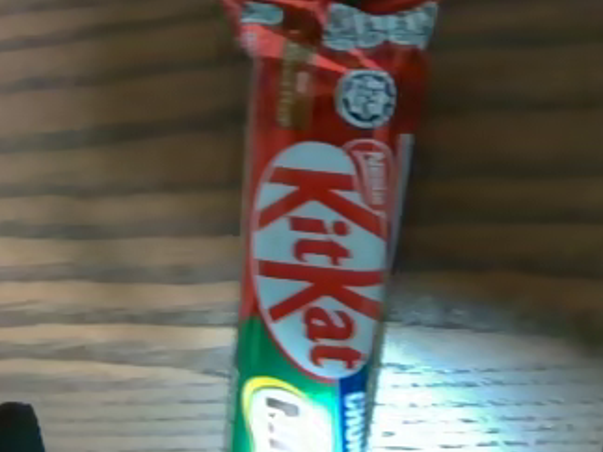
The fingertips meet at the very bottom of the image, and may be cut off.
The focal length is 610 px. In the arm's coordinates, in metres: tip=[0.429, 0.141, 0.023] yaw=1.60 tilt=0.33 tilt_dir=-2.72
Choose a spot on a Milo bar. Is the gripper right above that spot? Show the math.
Milo bar: at (335, 34)
Where the gripper would land: (321, 403)
Gap right in the image ≈ 0.002 m
Gap up in the image ≈ 0.063 m
Image right, in the arm's axes = (cos(yaw), sin(yaw)) = (cos(1.60), sin(1.60)) = (-0.029, 1.000)
Image up, in the arm's axes = (-sin(yaw), cos(yaw)) = (-1.000, -0.029)
Move = gap right × image right + gap up × image up = 0.002 × (-0.029, 1.000) + 0.063 × (-1.000, -0.029) = (-0.063, 0.000) m
Goal = tip + move = (0.429, 0.141) + (-0.063, 0.000) = (0.366, 0.141) m
Length of the move = √((-0.063)² + 0.000²) = 0.063 m
Lined up (within 0.02 m)? 0.063 ≥ 0.02, so no
